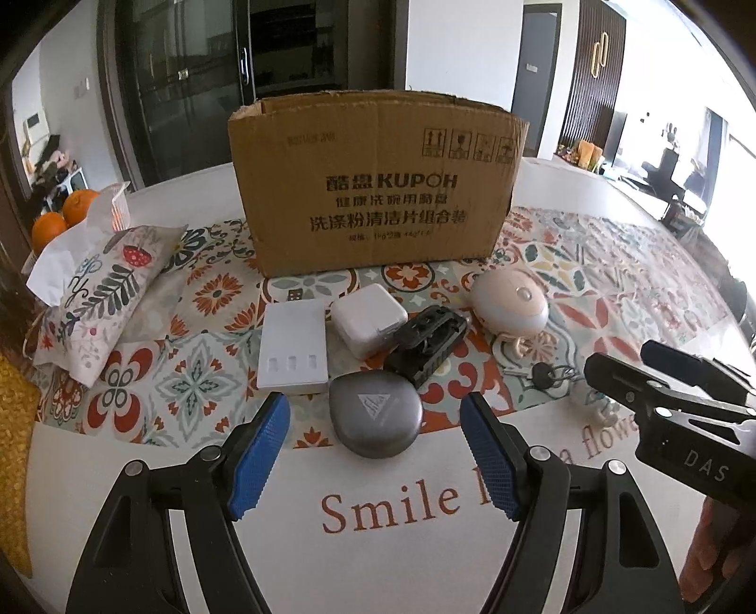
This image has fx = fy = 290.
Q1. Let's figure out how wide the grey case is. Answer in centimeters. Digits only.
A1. 5.1

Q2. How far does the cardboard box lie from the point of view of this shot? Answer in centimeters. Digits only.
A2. 19.2

